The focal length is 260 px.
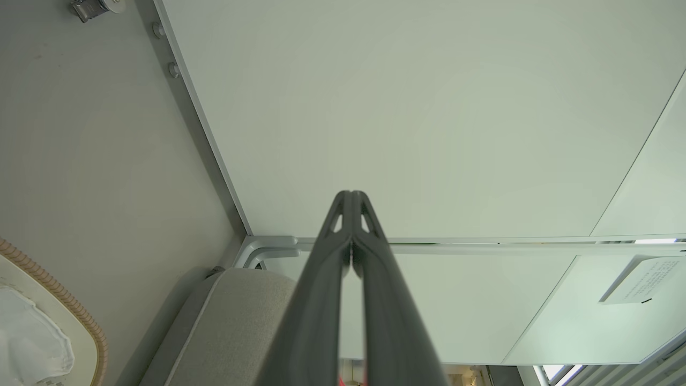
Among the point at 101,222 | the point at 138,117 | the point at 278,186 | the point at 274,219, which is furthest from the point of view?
the point at 274,219

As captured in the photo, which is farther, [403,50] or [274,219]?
[274,219]

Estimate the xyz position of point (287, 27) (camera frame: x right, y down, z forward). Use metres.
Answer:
(-0.118, -0.322, 0.533)

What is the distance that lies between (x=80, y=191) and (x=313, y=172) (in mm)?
492

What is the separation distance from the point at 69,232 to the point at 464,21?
0.803 m

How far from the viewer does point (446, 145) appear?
65.5cm

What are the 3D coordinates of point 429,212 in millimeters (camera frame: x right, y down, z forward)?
(256, 86, 799)

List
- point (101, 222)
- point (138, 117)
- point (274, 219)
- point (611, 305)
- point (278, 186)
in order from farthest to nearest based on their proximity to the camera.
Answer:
point (611, 305) → point (274, 219) → point (278, 186) → point (138, 117) → point (101, 222)

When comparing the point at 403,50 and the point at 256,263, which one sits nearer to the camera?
the point at 403,50

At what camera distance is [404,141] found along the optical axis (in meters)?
0.663

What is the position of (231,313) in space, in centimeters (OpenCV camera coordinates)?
(-25.8, 29.5, 58.6)

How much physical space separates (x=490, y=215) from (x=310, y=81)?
637 millimetres

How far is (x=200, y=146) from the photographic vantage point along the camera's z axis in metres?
0.770

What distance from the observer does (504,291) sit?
975 mm

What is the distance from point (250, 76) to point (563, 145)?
29.88 inches

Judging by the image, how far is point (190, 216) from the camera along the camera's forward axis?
725 millimetres

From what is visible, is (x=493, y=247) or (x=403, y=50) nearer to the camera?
(x=403, y=50)

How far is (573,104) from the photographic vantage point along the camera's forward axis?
22.08 inches

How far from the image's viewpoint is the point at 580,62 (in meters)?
0.510

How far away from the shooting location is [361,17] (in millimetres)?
511

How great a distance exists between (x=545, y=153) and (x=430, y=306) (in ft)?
2.457

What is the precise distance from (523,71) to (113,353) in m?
1.004

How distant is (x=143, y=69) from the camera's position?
57.3 centimetres
